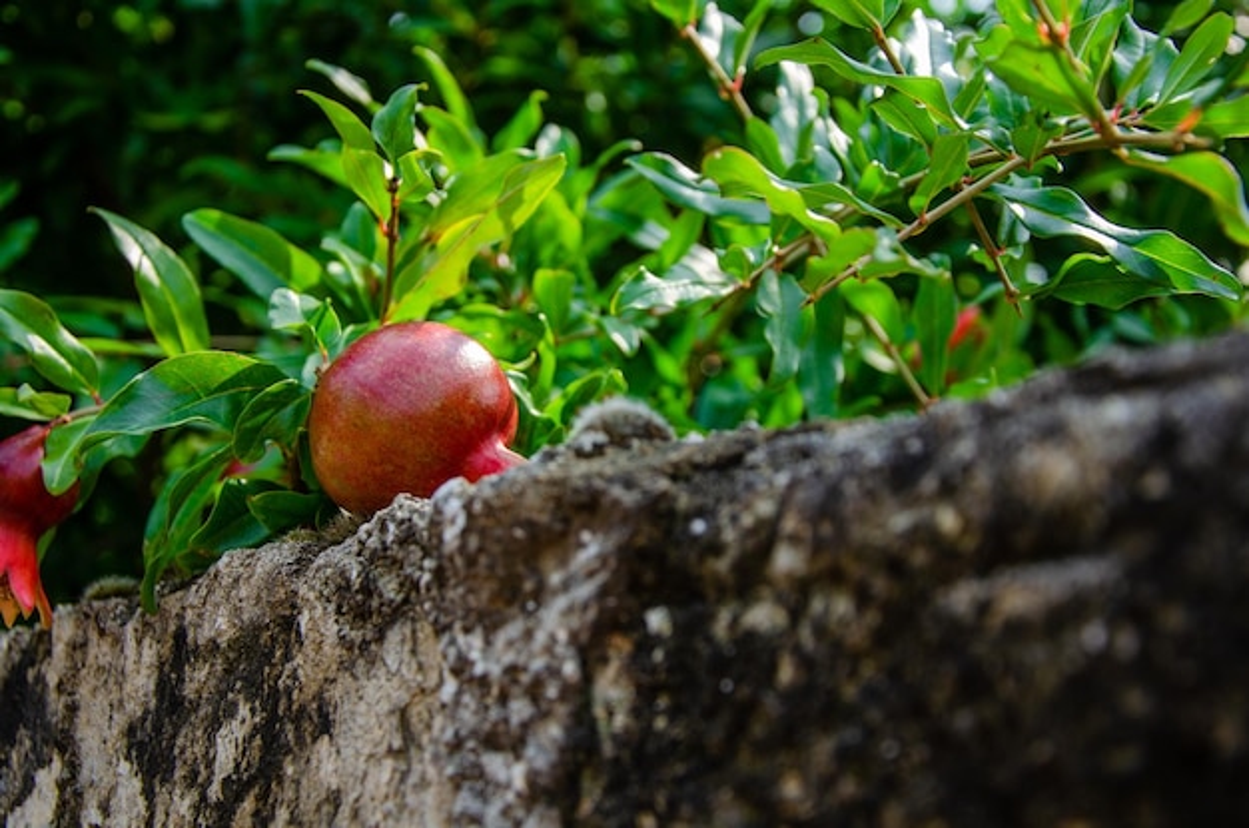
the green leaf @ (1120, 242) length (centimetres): 9.9
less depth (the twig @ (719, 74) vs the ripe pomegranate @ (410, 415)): ripe pomegranate
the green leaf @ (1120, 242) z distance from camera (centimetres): 72.1
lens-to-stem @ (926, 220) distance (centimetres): 73.7
